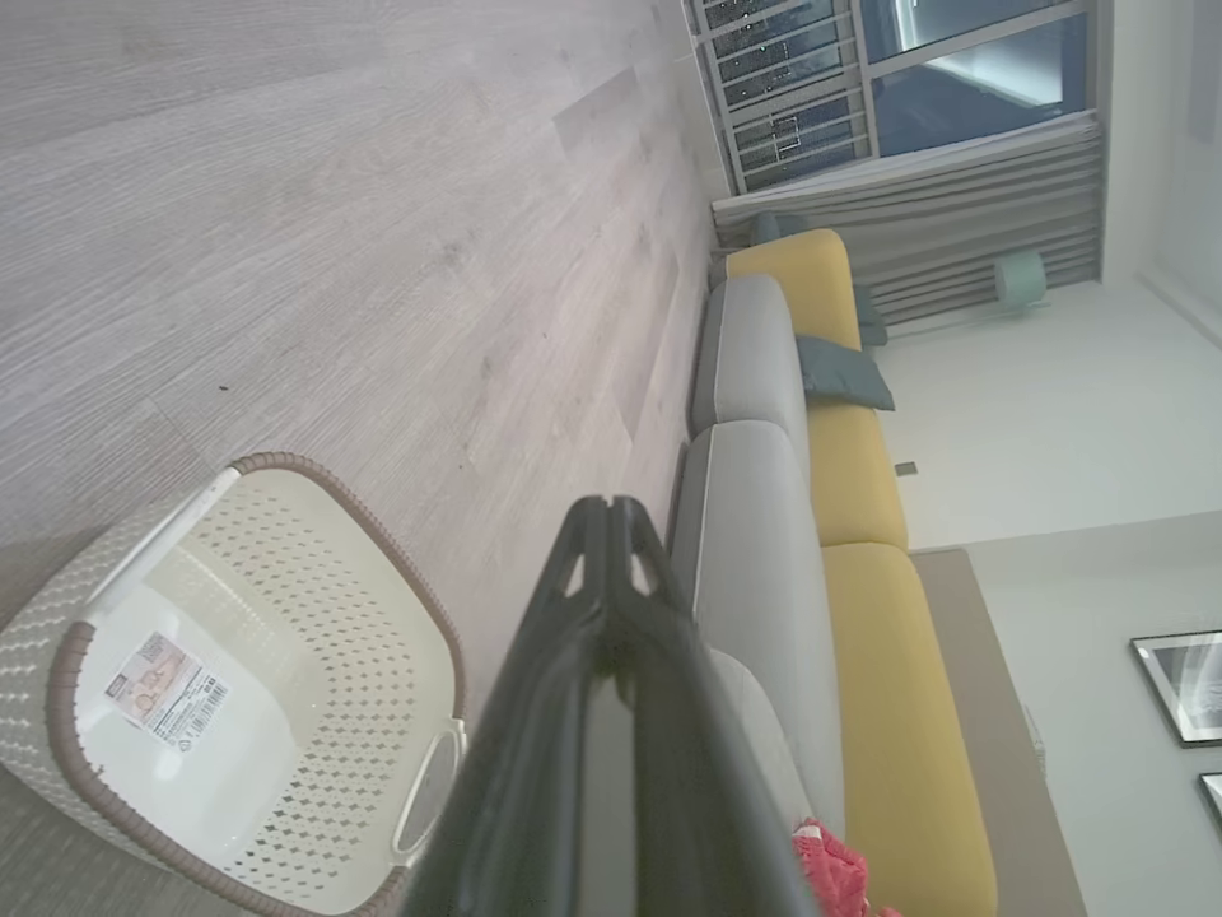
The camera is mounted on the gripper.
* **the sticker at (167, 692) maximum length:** 81 mm.
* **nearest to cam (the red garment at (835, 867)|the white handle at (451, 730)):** The white handle.
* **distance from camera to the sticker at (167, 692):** 459 mm.
